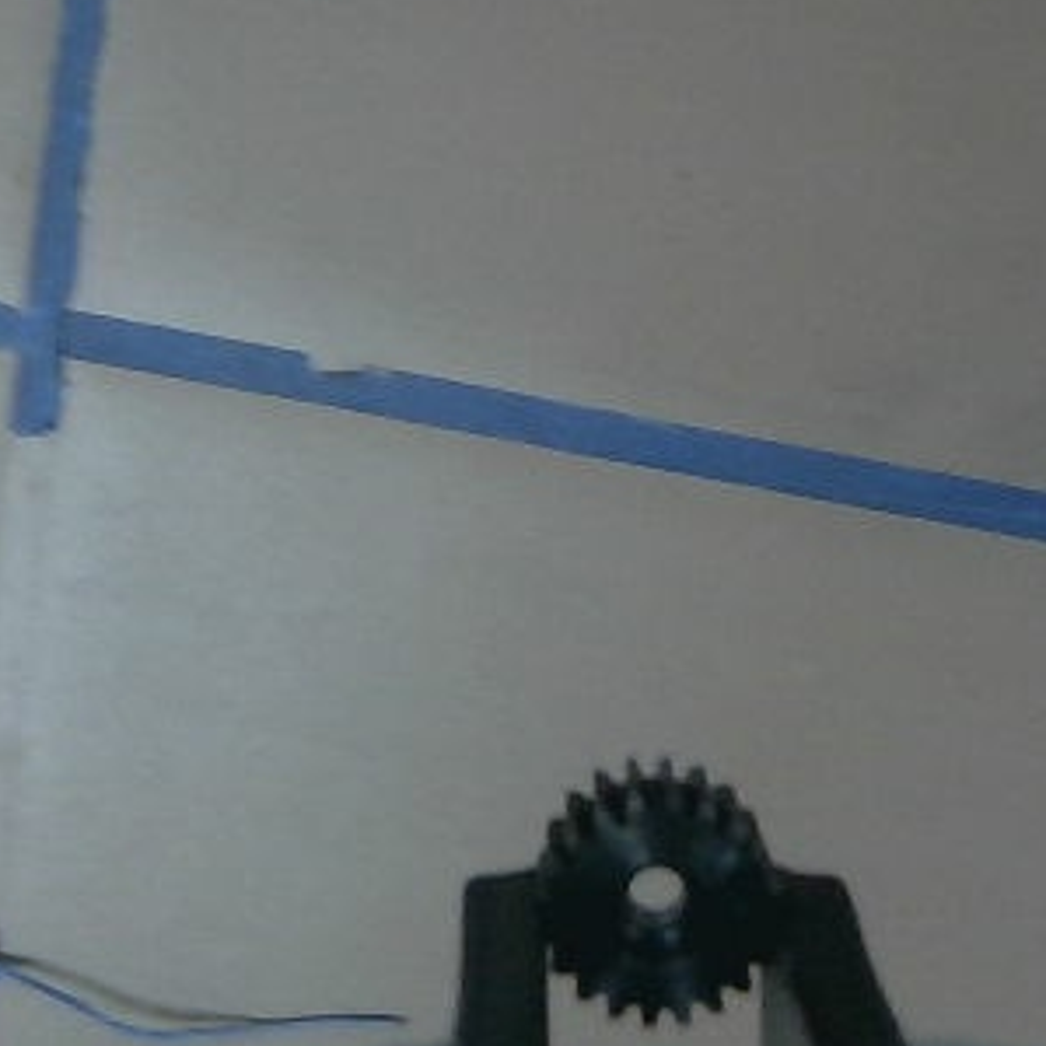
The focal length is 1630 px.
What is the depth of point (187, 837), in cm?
34.9
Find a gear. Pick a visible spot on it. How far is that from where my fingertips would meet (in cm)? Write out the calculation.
Where the fingertips would meet: pixel (651, 977), depth ≈ 16.0 cm
Gear: pixel (659, 883), depth ≈ 15.5 cm
Forward = object depth − fingertip depth = 15.5 − 16.0 = -0.5 cm
Right of the fingertips ≈ 0.0 cm
Down from the fingertips ≈ -1.1 cm
Straight-line distance = √(forward² + right² + down²) = √((-0.5)² + 0.0² + (-1.1)²) = 1.2 cm
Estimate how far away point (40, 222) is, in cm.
33.0
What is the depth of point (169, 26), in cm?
32.2
